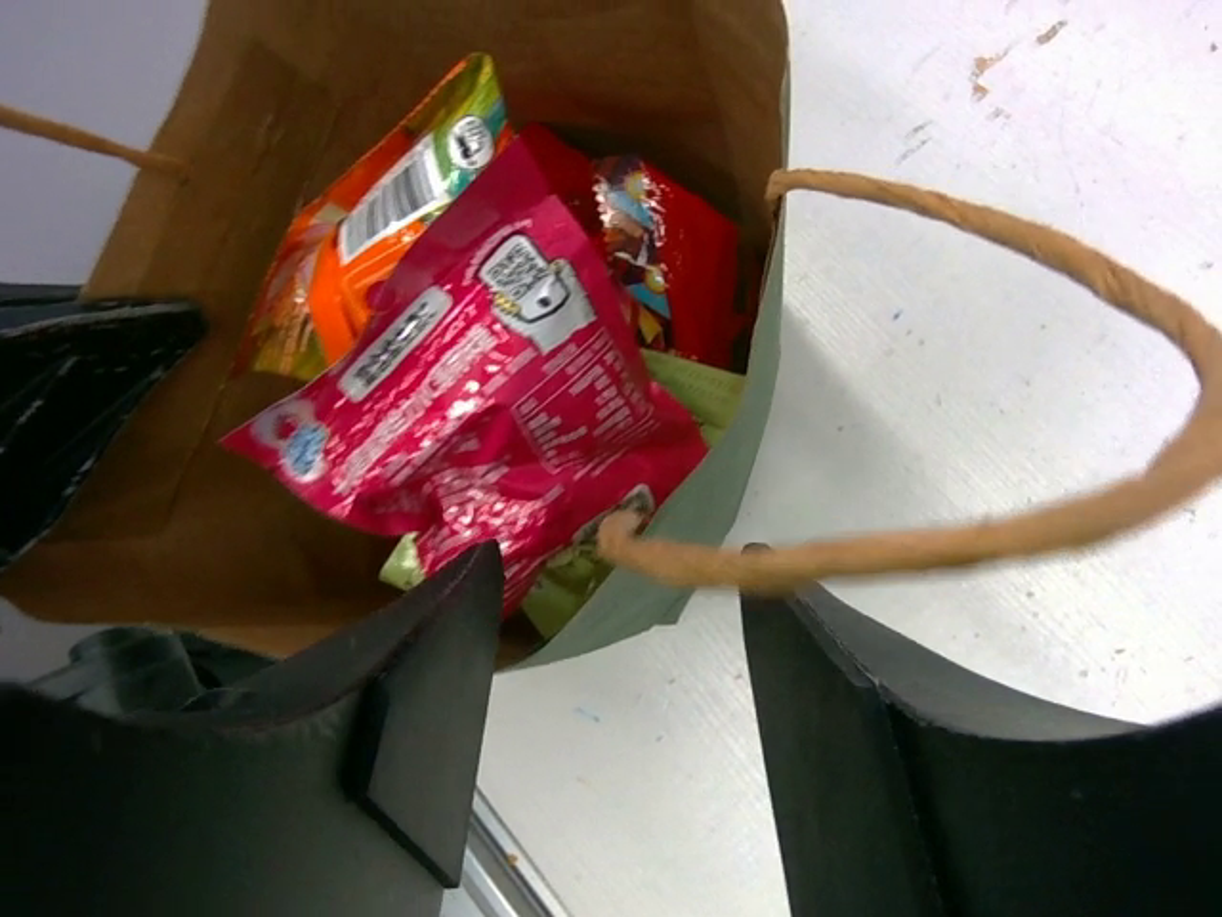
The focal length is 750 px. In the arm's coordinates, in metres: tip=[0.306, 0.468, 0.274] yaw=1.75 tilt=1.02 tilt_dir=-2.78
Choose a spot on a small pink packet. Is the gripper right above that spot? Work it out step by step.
Small pink packet: pixel (493, 409)
Spot straight below the gripper: (771, 560)
Gap right in the picture ≈ -0.031 m
Gap up in the picture ≈ 0.034 m
Picture right, in the arm's axes = (cos(yaw), sin(yaw)) = (cos(1.75), sin(1.75)) = (-0.178, 0.984)
Picture up, in the arm's axes = (-sin(yaw), cos(yaw)) = (-0.984, -0.178)
Move = gap right × picture right + gap up × picture up = -0.031 × (-0.178, 0.984) + 0.034 × (-0.984, -0.178) = (-0.028, -0.037) m
New position = tip + move = (0.306, 0.468) + (-0.028, -0.037) = (0.278, 0.431) m
Length of the move = √((-0.028)² + (-0.037)²) = 0.046 m
Lined up (within 0.02 m)? 0.046 ≥ 0.02, so no
